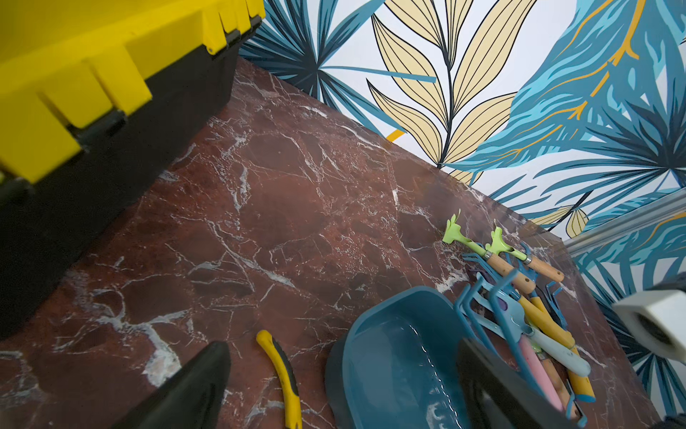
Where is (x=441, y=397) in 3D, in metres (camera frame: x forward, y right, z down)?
(0.275, 0.113, 0.197)

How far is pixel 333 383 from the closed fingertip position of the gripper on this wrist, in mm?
146

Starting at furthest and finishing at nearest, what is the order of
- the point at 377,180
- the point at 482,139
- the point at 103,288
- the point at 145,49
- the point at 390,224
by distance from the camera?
the point at 482,139, the point at 377,180, the point at 390,224, the point at 103,288, the point at 145,49

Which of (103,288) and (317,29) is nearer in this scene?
(103,288)

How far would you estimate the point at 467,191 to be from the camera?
1.969ft

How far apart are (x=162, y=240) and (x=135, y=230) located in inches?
0.93

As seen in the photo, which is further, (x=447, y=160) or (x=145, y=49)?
(x=447, y=160)

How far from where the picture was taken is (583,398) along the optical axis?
1.272 feet

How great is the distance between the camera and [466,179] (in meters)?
0.612

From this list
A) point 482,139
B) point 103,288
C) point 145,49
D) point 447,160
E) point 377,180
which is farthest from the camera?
point 447,160

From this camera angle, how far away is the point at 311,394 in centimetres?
22.3

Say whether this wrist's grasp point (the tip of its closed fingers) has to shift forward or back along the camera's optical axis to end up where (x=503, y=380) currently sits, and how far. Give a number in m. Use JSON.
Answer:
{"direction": "back", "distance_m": 0.025}

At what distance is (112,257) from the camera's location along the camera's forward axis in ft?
0.674

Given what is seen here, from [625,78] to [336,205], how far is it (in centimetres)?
56.4

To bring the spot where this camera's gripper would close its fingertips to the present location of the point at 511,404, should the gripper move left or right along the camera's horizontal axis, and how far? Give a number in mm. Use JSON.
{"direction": "right", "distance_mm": 46}

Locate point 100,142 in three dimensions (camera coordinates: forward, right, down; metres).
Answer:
(0.128, -0.129, -0.035)

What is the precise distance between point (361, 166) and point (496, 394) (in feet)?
1.289

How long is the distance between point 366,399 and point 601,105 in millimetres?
647

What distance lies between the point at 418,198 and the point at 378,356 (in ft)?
0.974

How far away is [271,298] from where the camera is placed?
0.821ft

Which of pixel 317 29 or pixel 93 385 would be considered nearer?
pixel 93 385

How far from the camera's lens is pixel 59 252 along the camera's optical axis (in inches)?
6.49

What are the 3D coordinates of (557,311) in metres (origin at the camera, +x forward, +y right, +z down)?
(0.480, 0.431, 0.183)

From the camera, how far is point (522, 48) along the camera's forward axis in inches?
16.12

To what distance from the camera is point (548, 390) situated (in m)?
0.343

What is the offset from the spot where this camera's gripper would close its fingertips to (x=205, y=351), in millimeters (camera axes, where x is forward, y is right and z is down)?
(-11, -48, -5)

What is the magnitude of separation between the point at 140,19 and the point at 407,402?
1.214 ft
